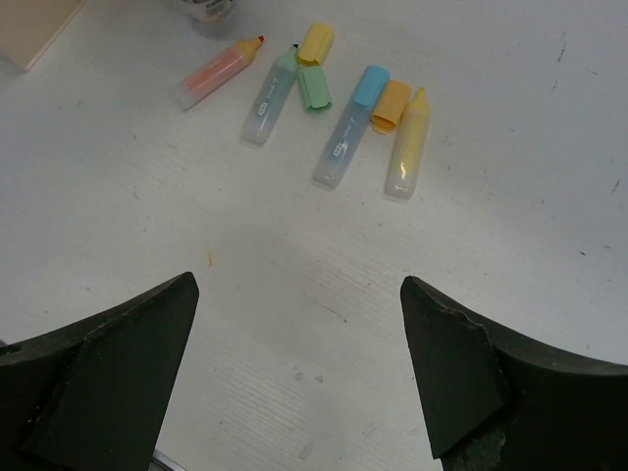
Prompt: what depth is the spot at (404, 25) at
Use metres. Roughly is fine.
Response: 0.36 m.

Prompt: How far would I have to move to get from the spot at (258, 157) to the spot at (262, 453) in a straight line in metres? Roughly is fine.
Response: 0.24 m.

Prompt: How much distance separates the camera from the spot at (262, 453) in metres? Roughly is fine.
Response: 0.28 m.

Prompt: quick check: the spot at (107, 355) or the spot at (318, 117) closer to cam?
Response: The spot at (107, 355).

